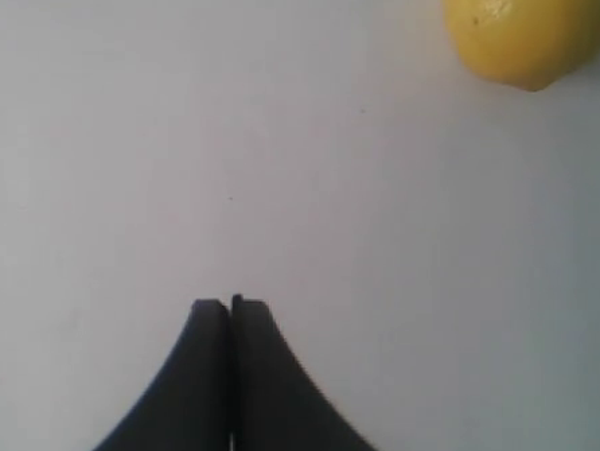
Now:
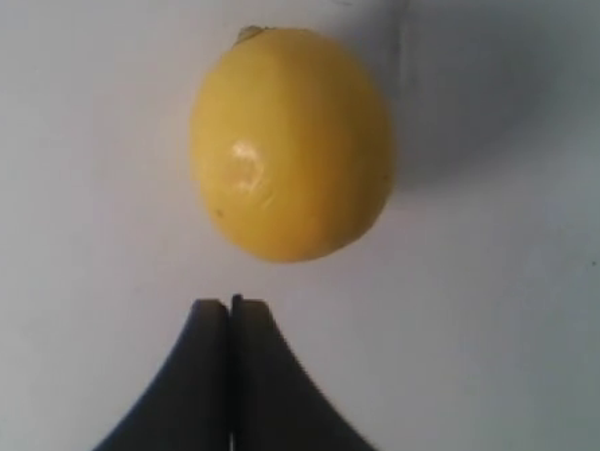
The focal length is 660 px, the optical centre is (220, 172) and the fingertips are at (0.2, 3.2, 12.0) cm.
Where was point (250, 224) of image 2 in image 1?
[504, 32]
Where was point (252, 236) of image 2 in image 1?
[500, 45]
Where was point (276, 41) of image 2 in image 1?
out of view
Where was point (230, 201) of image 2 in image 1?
[488, 13]
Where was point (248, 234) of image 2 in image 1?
[495, 46]
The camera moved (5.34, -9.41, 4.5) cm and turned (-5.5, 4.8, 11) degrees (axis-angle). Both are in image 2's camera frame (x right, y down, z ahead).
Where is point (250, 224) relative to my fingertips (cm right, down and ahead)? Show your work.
In image 1: (504, 32)
Lens distortion: small
Corrected for the turn = (504, 32) rotated by (5.5, -4.8, -11) degrees = (411, -77)
Parallax in y = -77 - 224 = -301 px
Pixels from centre = -77 - 172 = -249 px
Depth = (focal length * move down - pixels from centre * move ahead) / parallax = (660 * (-9.41) - (-249) * 4.5) / (-301) = (-6210.6 - (-1120.5)) / (-301) = -5090.1 / (-301) = 16.9 cm
Right of the camera = (x - centre x) * depth / focal length = (250 - 220) * 16.9 / 660 = 0.8 cm
Down from the camera = (y - centre y) * depth / focal length = (224 - 172) * 16.9 / 660 = 1.3 cm
From the fingertips = (right, down, depth) - fingertips = (0.8, 1.3, 16.9) - (0.2, 3.2, 12.0) = (0.6, -1.9, 4.9) cm
Between the fingers? no
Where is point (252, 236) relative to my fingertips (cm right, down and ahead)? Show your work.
In image 1: (500, 45)
Lens distortion: small
Corrected for the turn = (500, 45) rotated by (5.5, -4.8, -11) degrees = (409, -63)
Parallax in y = -63 - 236 = -299 px
Pixels from centre = -63 - 172 = -235 px
Depth = (focal length * move down - pixels from centre * move ahead) / parallax = (660 * (-9.41) - (-235) * 4.5) / (-299) = (-6210.6 - (-1057.5)) / (-299) = -5153.1 / (-299) = 17.2 cm
Right of the camera = (x - centre x) * depth / focal length = (252 - 220) * 17.2 / 660 = 0.8 cm
Down from the camera = (y - centre y) * depth / focal length = (236 - 172) * 17.2 / 660 = 1.7 cm
From the fingertips = (right, down, depth) - fingertips = (0.8, 1.7, 17.2) - (0.2, 3.2, 12.0) = (0.6, -1.5, 5.2) cm
Between the fingers? no
